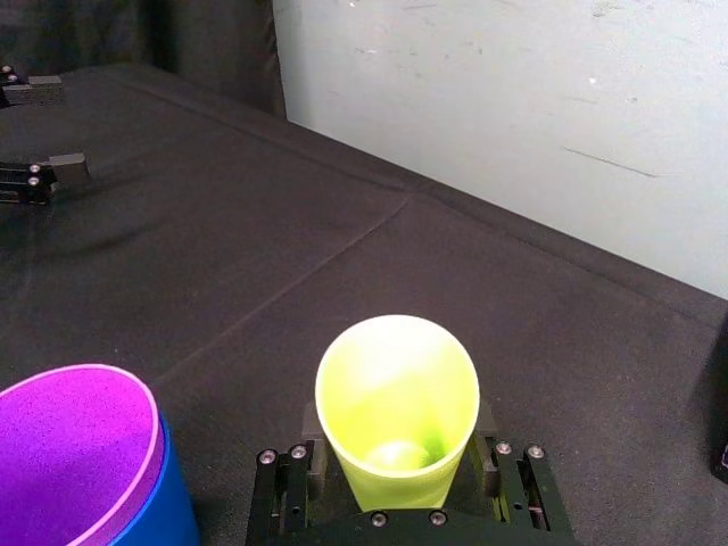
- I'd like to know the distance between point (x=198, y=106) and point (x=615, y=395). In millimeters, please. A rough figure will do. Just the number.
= 559
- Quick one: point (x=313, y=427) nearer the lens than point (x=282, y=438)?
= yep
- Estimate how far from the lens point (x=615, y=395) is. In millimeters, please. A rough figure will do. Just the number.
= 256
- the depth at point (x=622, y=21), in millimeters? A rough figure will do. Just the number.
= 484
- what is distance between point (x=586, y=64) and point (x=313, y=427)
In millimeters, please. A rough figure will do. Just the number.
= 554
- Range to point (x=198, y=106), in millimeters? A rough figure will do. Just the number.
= 570
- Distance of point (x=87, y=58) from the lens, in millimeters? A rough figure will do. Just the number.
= 658
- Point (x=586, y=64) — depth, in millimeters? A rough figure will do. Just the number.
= 528
